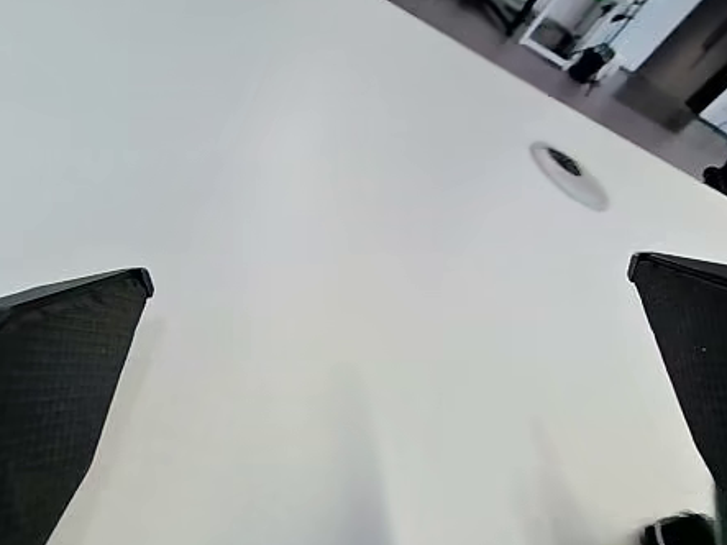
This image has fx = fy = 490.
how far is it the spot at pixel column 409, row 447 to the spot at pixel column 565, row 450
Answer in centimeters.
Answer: 7.5
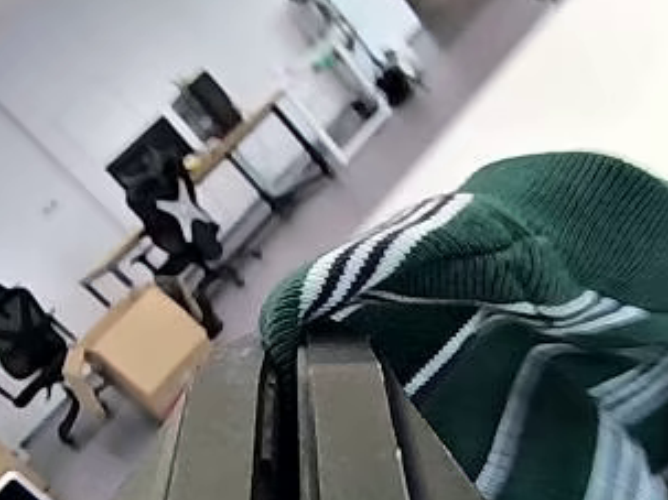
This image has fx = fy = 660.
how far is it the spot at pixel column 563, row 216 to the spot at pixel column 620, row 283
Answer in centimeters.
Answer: 1.8
